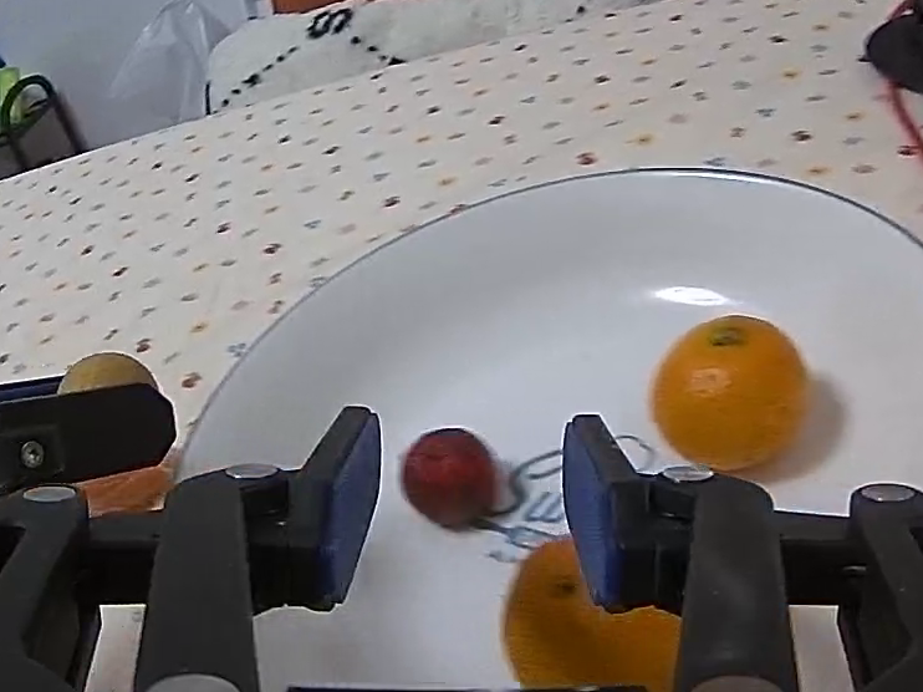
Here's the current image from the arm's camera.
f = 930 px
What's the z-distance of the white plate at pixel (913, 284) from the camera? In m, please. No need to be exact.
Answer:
Somewhere near 0.21 metres.
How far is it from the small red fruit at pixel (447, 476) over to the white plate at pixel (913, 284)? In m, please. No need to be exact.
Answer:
Straight line: 0.13 metres.
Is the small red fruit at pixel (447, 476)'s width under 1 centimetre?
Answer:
Nope.
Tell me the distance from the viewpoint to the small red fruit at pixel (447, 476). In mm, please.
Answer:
It's about 227 millimetres away.
